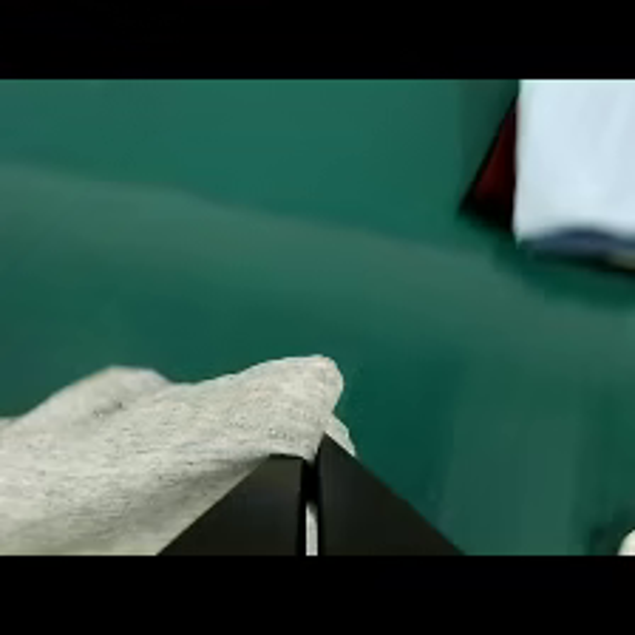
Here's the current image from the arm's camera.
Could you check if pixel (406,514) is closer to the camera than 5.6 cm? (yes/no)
No.
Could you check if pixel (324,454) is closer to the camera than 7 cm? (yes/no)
No.
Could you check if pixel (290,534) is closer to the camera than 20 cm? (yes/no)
Yes.
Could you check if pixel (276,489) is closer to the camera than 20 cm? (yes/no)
Yes.
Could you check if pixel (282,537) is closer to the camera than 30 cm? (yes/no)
Yes.
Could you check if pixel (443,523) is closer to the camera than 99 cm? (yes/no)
Yes.
